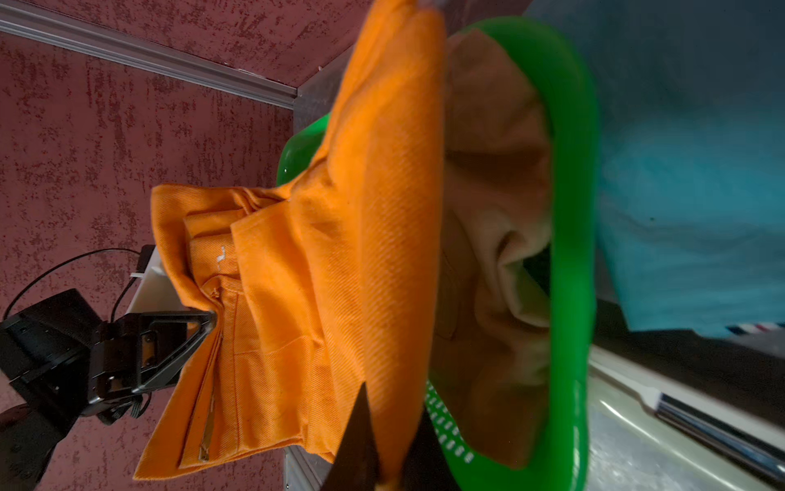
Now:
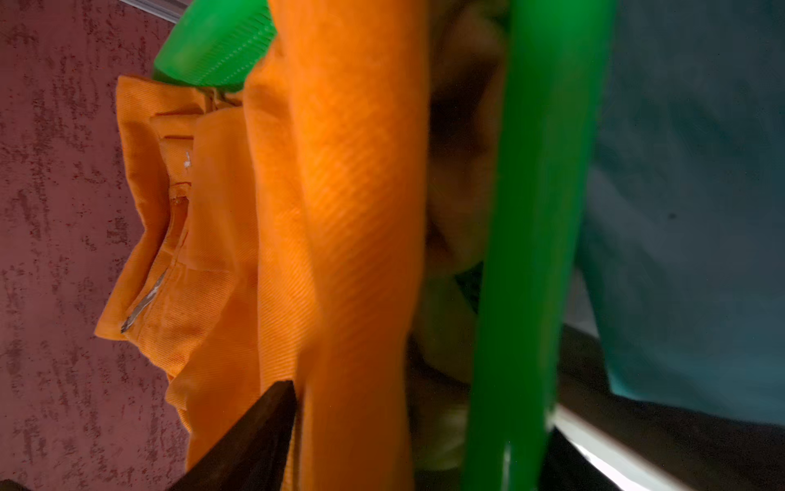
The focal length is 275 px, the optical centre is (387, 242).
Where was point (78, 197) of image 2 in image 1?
hidden
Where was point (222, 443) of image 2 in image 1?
on the gripper
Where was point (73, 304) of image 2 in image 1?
hidden
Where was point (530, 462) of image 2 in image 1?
on the gripper
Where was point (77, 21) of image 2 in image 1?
[211, 118]
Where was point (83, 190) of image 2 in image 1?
hidden
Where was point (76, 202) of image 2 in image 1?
hidden
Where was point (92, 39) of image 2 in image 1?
[219, 128]
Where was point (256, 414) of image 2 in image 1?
on the gripper
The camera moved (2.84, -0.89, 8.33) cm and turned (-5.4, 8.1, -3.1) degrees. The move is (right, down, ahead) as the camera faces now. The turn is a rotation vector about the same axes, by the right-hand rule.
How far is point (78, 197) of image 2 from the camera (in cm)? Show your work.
Same point in image 1: hidden, so can't triangulate
Estimated depth ≈ 41.9 cm
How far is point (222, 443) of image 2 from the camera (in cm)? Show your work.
Same point in image 1: it moves with the camera, so can't triangulate
Estimated depth ≈ 6.8 cm
